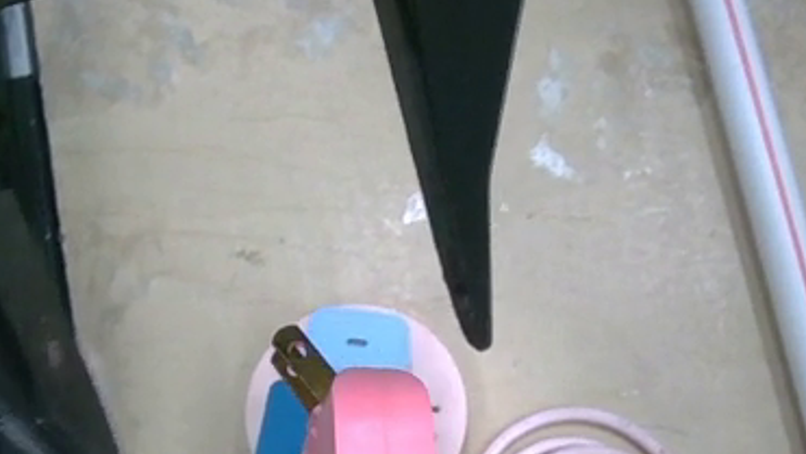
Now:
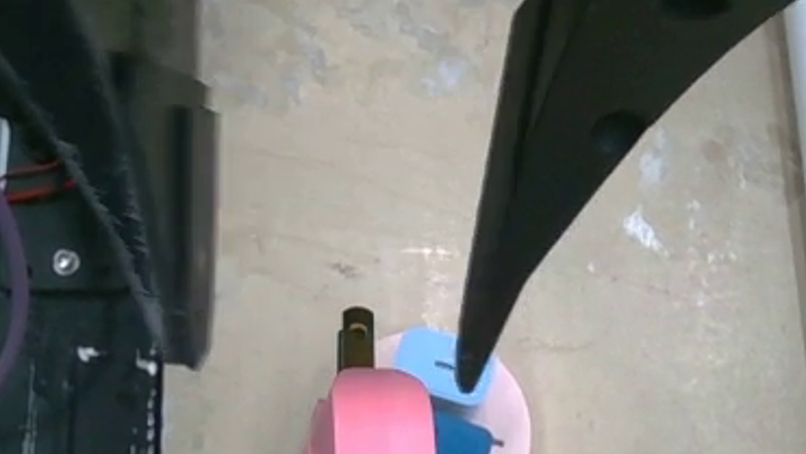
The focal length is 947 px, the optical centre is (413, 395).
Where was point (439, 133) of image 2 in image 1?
[324, 95]
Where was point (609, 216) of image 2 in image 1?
[515, 150]
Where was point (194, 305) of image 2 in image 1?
moved
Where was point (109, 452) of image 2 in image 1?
out of view
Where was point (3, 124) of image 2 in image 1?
out of view
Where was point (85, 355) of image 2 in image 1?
out of view
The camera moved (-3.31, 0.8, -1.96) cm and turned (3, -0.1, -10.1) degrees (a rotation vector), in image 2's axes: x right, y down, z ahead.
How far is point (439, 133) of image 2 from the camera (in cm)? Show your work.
In image 1: (324, 95)
Lens distortion: small
With the camera's turn undone = (324, 95) rotated by (-3, 0.1, 10.1) degrees = (376, 138)
Disparity in x = 376 - 439 = -63 px
Pixels from centre = 376 - 413 = -37 px
Depth = (focal length * move right - pixels from centre * move ahead) / disparity = (947 * (-3.31) - (-37) * (-1.96)) / (-63) = (-3134.57 - 72.52) / (-63) = -3207.09 / (-63) = 50.9 cm
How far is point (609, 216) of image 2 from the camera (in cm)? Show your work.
In image 1: (515, 150)
Lens distortion: small
With the camera's turn undone = (515, 150) rotated by (-3, 0.1, 10.1) degrees = (552, 223)
Disparity in x = 552 - 609 = -57 px
Pixels from centre = 552 - 413 = 139 px
Depth = (focal length * move right - pixels from centre * move ahead) / disparity = (947 * (-3.31) - 139 * (-1.96)) / (-57) = (-3134.57 - (-272.44)) / (-57) = -2862.13 / (-57) = 50.2 cm
